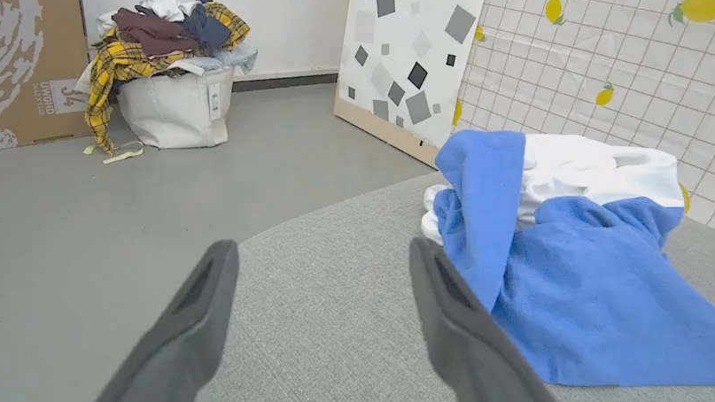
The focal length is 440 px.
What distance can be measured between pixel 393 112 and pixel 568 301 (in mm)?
1289

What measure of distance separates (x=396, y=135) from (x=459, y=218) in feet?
3.939

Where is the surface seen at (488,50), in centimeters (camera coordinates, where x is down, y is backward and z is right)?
(-40.4, -121.8, 34.5)

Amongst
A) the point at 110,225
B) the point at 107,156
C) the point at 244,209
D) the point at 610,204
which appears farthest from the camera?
the point at 107,156

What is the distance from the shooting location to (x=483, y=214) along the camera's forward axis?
1.081ft

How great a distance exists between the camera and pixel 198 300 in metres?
0.087

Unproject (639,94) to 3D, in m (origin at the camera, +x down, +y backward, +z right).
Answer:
(-0.225, -0.984, 0.592)

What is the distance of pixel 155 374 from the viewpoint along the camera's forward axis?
0.218ft

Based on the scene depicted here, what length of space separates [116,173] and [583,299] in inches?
48.34

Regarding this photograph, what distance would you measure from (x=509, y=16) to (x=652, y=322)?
104.0cm

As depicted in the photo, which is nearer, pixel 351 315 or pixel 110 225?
pixel 351 315

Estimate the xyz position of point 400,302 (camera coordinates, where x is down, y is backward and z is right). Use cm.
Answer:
(7.6, -32.8, 3.1)

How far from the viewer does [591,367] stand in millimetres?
276

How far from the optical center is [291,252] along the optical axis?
38.9 cm

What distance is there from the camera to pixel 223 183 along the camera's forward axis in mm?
1205

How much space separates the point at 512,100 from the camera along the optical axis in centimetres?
119.5

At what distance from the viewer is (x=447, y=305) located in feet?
0.291

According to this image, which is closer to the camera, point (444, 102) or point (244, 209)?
point (244, 209)

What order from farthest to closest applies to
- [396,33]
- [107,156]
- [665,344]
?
[396,33] > [107,156] > [665,344]

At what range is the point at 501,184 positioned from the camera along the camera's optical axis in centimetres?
35.0

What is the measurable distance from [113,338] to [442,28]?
116.1 cm

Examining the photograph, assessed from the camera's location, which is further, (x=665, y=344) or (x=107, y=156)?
(x=107, y=156)

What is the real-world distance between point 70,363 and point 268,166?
81.3 centimetres
